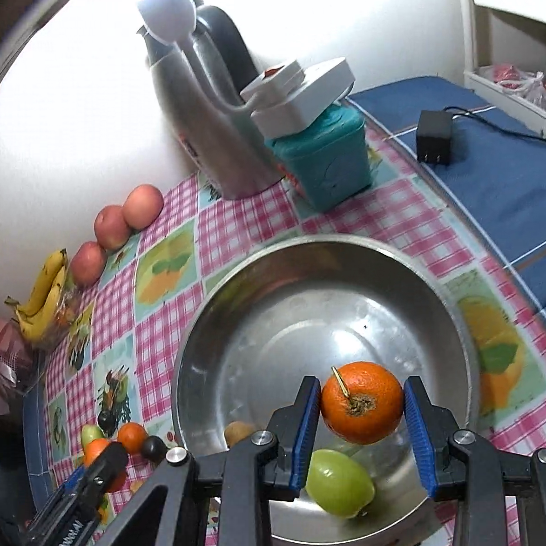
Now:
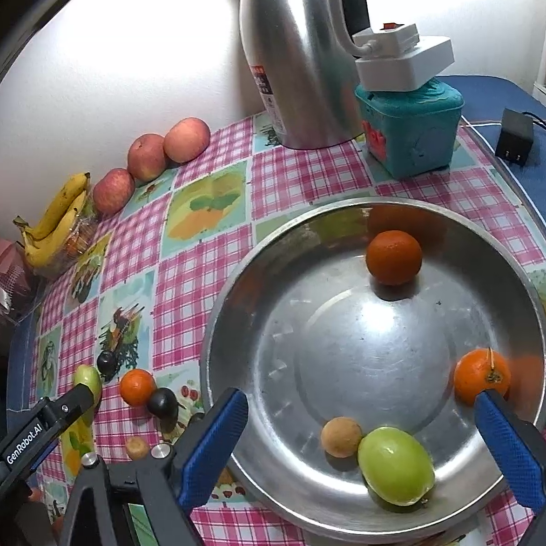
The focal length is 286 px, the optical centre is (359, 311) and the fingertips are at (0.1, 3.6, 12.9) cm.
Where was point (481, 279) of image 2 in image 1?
[401, 297]
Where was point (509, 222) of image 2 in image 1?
[433, 229]
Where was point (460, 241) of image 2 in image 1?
[374, 265]
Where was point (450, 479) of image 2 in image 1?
[395, 490]
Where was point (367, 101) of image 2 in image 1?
[272, 148]
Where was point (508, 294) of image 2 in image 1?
[426, 306]
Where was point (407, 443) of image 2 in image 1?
[340, 462]
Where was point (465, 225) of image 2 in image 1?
[374, 249]
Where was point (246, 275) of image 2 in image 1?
[196, 331]
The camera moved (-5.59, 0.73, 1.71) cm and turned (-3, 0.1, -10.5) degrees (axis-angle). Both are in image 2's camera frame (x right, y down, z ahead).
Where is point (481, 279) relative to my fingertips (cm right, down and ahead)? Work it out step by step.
Match in image 1: (401, 297)
Lens distortion: too large to triangulate
Depth ≈ 19.6 cm
Right of the camera ≈ 9.0 cm
Down from the camera ≈ -2.3 cm
Offset = (right, down, depth) - fingertips = (9.0, -2.3, 19.6) - (0.1, 3.6, 12.9) = (8.9, -5.9, 6.7) cm
Between the fingers? no
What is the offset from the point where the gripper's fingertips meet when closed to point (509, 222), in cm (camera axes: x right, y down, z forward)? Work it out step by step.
Match in image 1: (433, 229)
Lens distortion: too large to triangulate
Depth ≈ 22.6 cm
Right of the camera ≈ 13.8 cm
Down from the camera ≈ -8.1 cm
Offset = (right, down, depth) - fingertips = (13.8, -8.1, 22.6) - (0.1, 3.6, 12.9) = (13.7, -11.7, 9.7) cm
Between the fingers? no
